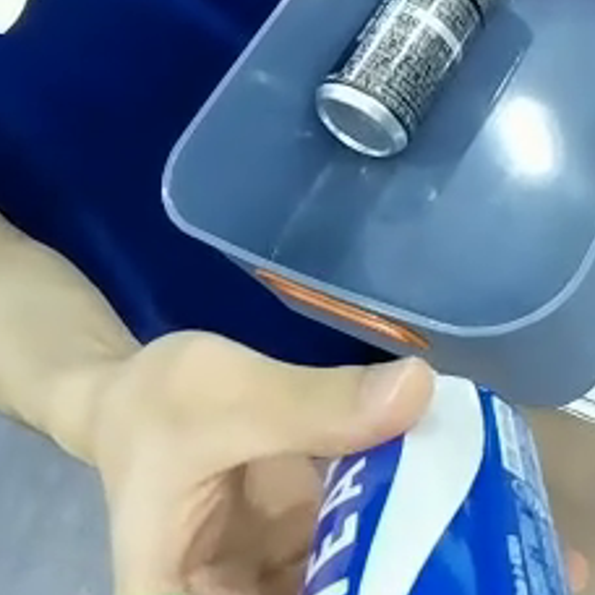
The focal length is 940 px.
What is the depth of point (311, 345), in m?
0.655
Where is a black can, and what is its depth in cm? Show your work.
Location: (411, 45)
Endpoints: (375, 14), (451, 69)
Size in the image = √((451 - 375)² + (69 - 14)²) = 94 px
True size ≈ 4.6 cm
Distance = focal length · true size / size in the image = 940 · 4.6 / 94 = 46.0 cm
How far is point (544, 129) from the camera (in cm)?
45.5
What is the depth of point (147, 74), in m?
0.493
